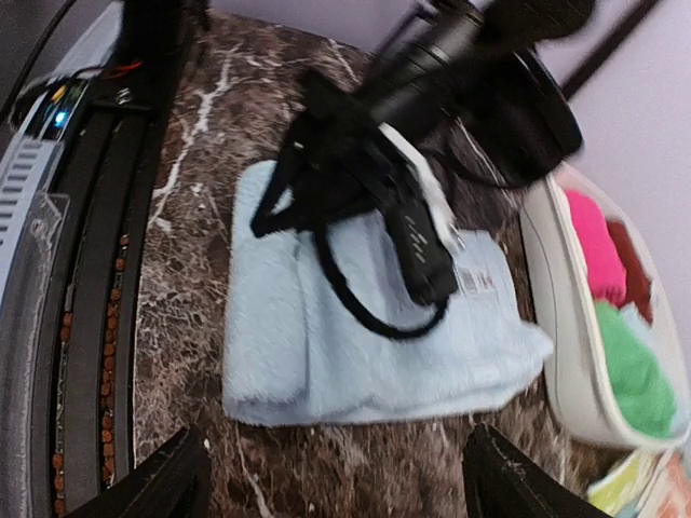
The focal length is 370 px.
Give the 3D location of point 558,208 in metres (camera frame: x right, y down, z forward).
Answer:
(0.229, -0.053, 0.331)

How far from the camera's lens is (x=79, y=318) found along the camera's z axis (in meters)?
0.180

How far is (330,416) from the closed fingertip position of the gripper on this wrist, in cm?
12.1

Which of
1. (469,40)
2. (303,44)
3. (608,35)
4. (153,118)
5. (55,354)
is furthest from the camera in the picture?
(608,35)

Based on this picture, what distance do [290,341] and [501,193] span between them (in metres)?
0.370

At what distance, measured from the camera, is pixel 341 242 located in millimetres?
272

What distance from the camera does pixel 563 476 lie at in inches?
10.32

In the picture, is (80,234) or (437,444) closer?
(80,234)

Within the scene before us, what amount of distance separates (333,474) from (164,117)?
304 millimetres

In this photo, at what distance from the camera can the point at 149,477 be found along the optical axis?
64mm

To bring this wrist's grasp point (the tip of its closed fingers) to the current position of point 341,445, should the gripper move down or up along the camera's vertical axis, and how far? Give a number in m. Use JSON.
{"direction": "down", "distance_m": 0.062}

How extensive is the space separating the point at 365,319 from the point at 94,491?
7.78 inches

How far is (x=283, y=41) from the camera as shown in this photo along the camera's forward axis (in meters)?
0.428

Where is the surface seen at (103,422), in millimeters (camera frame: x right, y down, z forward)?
(-127, 89, 161)

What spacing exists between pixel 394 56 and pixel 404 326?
178 millimetres

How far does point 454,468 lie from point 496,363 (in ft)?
0.290

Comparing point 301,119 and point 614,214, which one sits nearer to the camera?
point 301,119

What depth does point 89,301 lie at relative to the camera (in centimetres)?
18.7

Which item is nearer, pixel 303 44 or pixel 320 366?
pixel 320 366

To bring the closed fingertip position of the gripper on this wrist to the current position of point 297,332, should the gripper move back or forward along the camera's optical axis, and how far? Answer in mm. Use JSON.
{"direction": "forward", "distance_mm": 114}

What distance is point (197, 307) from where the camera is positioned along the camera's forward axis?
0.712 ft

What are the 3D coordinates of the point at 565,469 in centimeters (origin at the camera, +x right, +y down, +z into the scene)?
(21.9, 20.0, 26.6)

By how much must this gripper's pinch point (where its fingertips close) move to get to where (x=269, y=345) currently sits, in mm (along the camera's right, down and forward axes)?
(-36, -6, 100)

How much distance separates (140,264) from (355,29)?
0.496 meters

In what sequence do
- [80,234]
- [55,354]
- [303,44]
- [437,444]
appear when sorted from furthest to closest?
[303,44] > [437,444] > [80,234] > [55,354]

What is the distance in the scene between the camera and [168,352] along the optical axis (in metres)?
0.195

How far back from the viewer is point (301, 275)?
0.243 meters
